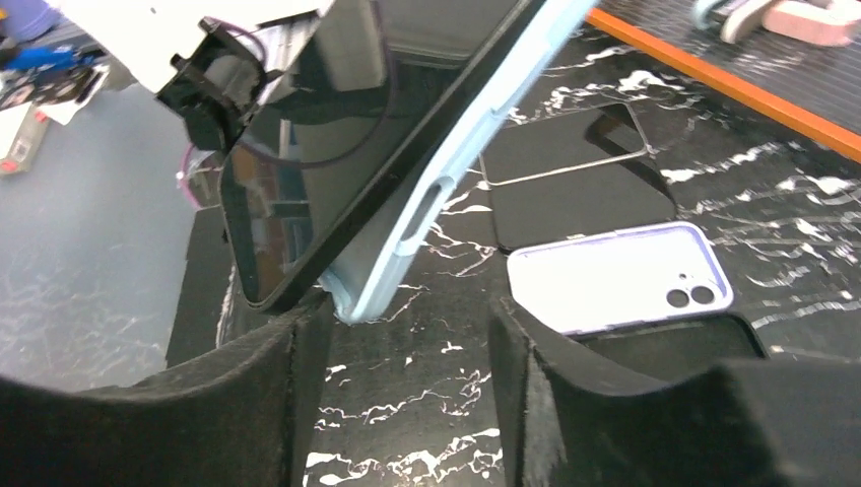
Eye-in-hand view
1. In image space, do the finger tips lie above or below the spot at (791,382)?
above
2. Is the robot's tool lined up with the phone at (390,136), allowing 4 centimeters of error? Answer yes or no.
no
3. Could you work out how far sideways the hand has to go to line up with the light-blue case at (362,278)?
left 0.9 centimeters
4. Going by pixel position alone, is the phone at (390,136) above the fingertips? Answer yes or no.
yes
